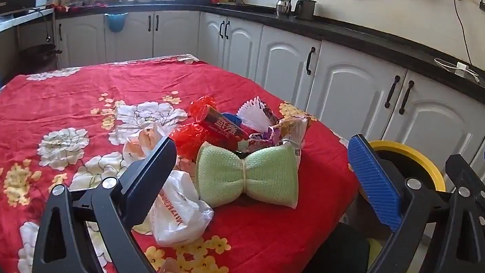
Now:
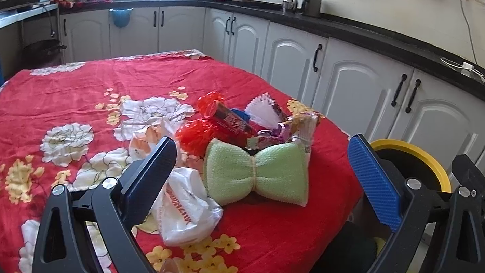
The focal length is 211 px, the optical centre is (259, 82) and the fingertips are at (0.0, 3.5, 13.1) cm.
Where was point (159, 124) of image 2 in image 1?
[151, 129]
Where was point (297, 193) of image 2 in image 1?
[287, 195]
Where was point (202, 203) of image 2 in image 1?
[193, 204]
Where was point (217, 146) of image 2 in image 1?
[208, 149]
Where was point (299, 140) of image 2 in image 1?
[289, 143]
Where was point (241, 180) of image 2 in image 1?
[232, 182]
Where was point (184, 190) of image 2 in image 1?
[175, 192]
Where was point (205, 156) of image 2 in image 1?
[196, 159]
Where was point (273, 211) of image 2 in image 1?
[263, 213]
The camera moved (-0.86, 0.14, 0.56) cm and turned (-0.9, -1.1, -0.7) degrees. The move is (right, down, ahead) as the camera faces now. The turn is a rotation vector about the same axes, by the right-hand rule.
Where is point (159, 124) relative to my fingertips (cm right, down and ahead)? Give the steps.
Same point in image 1: (151, 129)
Lens distortion: too large to triangulate
Depth ≈ 24.2 cm
Right of the camera ≈ -12.7 cm
Down from the camera ≈ 5.3 cm
Offset = (right, down, depth) − fingertips = (-12.7, 5.3, 24.2) − (0.0, 3.5, 13.1) = (-12.7, 1.8, 11.1) cm
Is that point where the fingertips would close? no
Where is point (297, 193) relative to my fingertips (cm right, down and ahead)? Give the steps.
Same point in image 1: (287, 195)
Lens distortion: too large to triangulate
Depth ≈ 23.2 cm
Right of the camera ≈ 4.7 cm
Down from the camera ≈ 13.7 cm
Offset = (right, down, depth) − fingertips = (4.7, 13.7, 23.2) − (0.0, 3.5, 13.1) = (4.7, 10.2, 10.1) cm
Is that point where the fingertips would close? no
